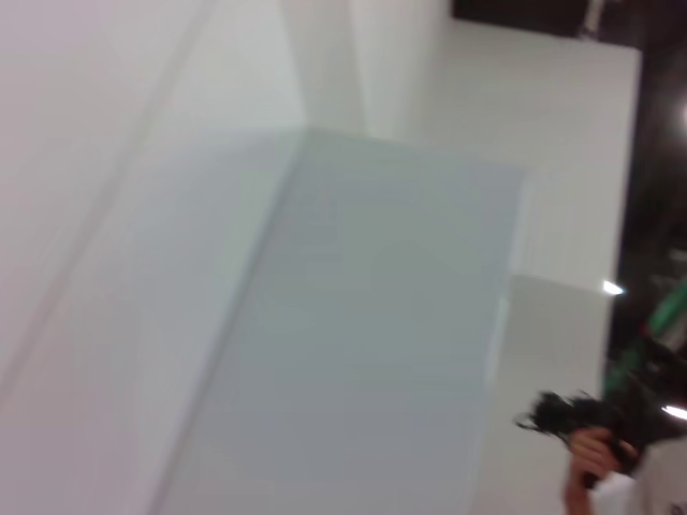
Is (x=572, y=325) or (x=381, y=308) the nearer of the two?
(x=381, y=308)

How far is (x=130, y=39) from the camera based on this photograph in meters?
0.614

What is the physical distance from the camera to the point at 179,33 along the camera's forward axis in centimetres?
69.0

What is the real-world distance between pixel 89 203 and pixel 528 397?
143.6cm

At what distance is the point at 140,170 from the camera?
2.200 ft

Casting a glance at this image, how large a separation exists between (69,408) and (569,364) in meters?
1.471

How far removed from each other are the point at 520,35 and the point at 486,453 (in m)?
1.439

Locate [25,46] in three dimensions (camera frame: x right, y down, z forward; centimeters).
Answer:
(-23.4, -16.1, 49.7)

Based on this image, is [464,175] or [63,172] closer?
[63,172]

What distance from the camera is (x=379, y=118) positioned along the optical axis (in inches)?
62.57

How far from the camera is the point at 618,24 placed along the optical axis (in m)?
2.690

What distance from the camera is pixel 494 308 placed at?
935 millimetres

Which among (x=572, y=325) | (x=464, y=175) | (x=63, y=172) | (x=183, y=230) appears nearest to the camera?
(x=63, y=172)

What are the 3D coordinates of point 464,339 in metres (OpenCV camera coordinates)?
(0.179, 0.111, 0.916)

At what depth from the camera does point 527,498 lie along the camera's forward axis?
1.641 metres

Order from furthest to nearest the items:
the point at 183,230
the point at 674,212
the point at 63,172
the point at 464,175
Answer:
the point at 674,212, the point at 464,175, the point at 183,230, the point at 63,172

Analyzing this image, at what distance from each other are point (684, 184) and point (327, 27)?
10.091ft

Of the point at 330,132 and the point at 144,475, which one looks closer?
the point at 144,475

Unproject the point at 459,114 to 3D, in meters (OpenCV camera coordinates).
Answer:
(0.404, -0.481, 2.152)

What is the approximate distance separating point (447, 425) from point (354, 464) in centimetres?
13.1

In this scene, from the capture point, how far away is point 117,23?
0.593 metres

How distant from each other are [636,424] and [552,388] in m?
0.777

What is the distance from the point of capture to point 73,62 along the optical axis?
21.67 inches
